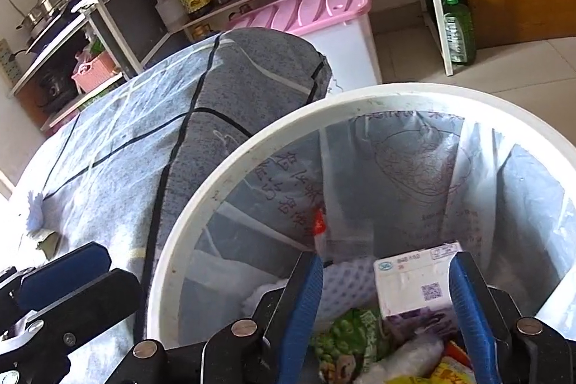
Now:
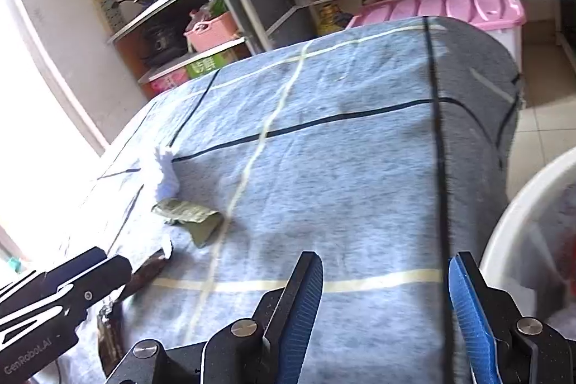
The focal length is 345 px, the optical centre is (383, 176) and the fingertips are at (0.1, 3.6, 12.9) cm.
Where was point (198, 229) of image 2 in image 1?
[47, 247]
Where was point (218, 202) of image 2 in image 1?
[60, 225]
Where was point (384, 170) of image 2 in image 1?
[138, 179]
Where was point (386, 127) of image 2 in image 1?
[151, 144]
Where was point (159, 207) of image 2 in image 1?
[28, 235]
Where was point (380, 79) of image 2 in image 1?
[163, 102]
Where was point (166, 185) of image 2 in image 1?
[33, 219]
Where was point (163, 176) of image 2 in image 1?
[29, 213]
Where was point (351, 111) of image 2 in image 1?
[138, 135]
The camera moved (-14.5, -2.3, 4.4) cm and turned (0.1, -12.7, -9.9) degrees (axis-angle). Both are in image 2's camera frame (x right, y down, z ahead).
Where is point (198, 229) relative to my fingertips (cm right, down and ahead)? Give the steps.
In image 1: (47, 247)
Lens distortion: significant, but it mostly cancels in the depth
With the camera's turn undone = (47, 247) rotated by (-0.1, 12.7, 9.9) degrees = (165, 193)
Shift in y = 193 - 229 = -36 px
Pixels from centre = 193 - 176 = 17 px
Depth = (focal length * move down - pixels from centre * move ahead) / shift = (345 * (-2.3) - 17 * 4.4) / (-36) = (-793.5 - 74.8) / (-36) = -868.3 / (-36) = 24.1 cm
Right of the camera ~ -14.6 cm
Down from the camera ~ 4.2 cm
From the fingertips = (right, down, depth) - fingertips = (-14.6, 4.2, 24.1) - (0.1, 3.6, 12.9) = (-14.7, 0.6, 11.2) cm
Would the fingertips close on that exact spot? no
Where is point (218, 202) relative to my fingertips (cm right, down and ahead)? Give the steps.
In image 1: (60, 225)
Lens distortion: too large to triangulate
Depth by eye ~ 26.2 cm
Right of the camera ~ -13.7 cm
Down from the camera ~ 2.2 cm
From the fingertips = (right, down, depth) - fingertips = (-13.7, 2.2, 26.2) - (0.1, 3.6, 12.9) = (-13.8, -1.4, 13.3) cm
Would the fingertips close on that exact spot? no
